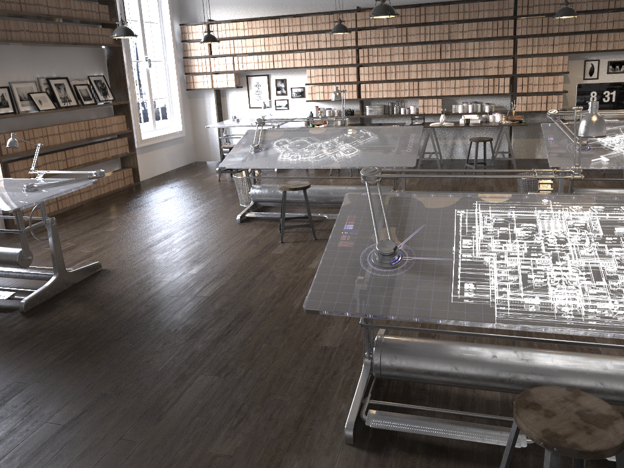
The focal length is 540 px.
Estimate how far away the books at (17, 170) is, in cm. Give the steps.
Opposite edges: (8, 167), (27, 167)
Real span ≈ 21.5 cm
Span in pixels = 27 - 8 = 19 px
Depth = focal length * real span / span in pixels = 540 * 21.5 / 19 = 611.1 cm
